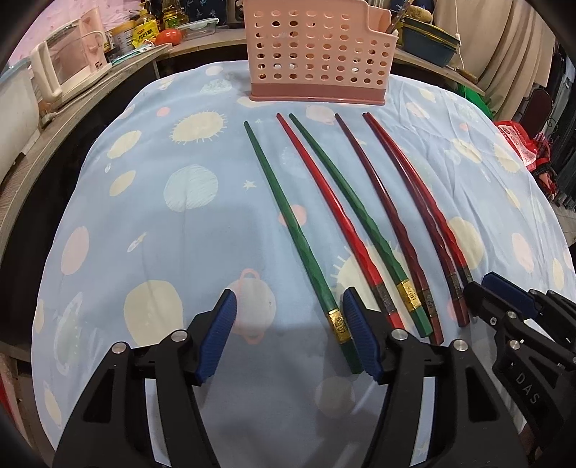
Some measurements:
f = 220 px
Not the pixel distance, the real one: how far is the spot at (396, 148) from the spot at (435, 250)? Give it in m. 0.111 metres
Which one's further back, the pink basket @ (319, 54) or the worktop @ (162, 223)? the pink basket
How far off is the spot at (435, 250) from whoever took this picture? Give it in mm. 137 millimetres
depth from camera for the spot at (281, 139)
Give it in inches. 7.7 inches
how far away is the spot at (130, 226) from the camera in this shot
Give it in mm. 144 millimetres
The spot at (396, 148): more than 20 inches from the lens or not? no
